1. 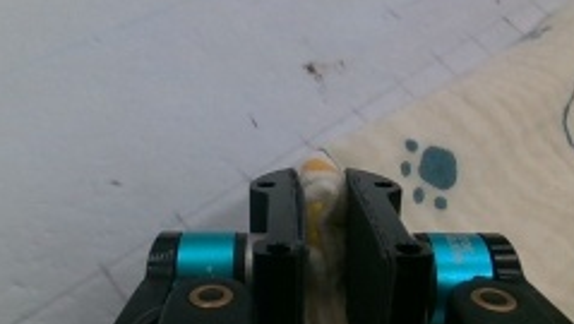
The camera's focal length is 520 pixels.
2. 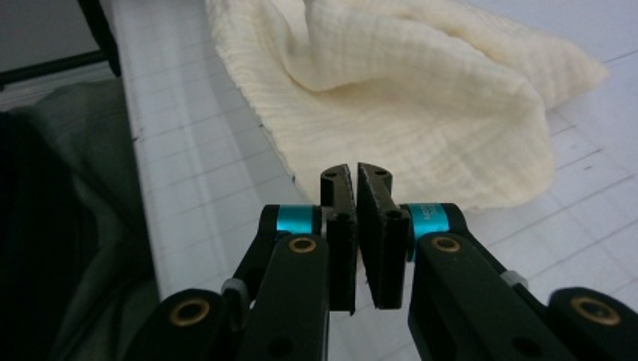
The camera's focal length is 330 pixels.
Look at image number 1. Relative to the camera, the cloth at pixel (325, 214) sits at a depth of 10.0 cm.
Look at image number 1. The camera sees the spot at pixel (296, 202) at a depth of 8.9 cm.
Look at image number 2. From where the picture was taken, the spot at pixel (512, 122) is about 17.3 cm away.
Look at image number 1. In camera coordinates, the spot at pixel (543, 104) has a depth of 14.0 cm.
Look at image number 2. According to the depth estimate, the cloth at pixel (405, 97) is 18.8 cm from the camera.
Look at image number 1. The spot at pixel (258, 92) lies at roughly 14.3 cm from the camera.
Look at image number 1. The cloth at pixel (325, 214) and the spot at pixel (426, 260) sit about 2.9 cm from each other.
